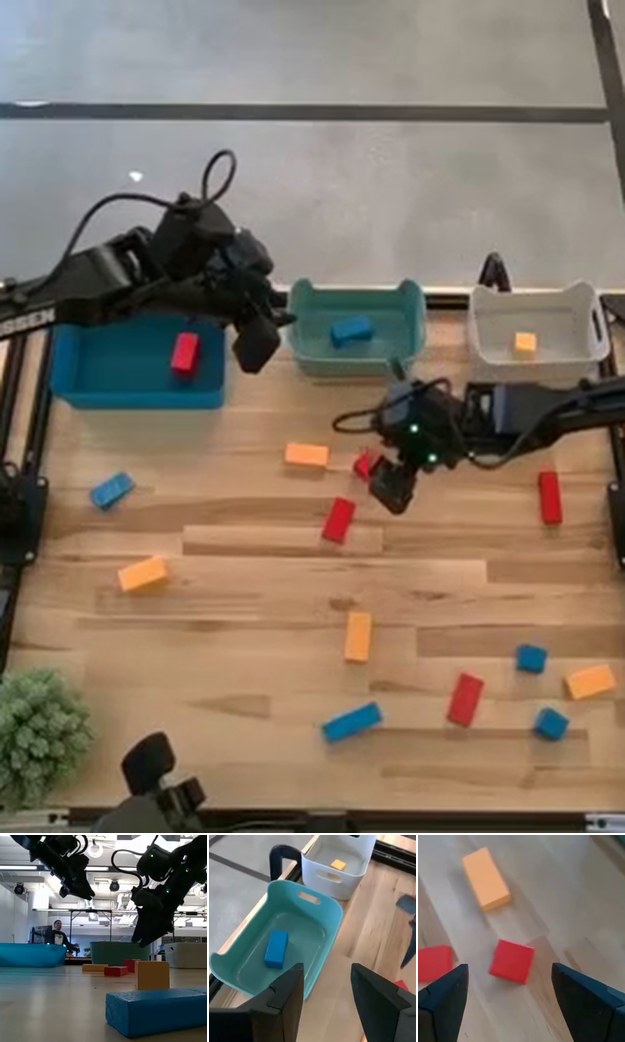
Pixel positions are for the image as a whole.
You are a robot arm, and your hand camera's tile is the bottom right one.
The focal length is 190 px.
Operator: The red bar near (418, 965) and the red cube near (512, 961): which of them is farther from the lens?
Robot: red bar
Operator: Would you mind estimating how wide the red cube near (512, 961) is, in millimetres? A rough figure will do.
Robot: 30
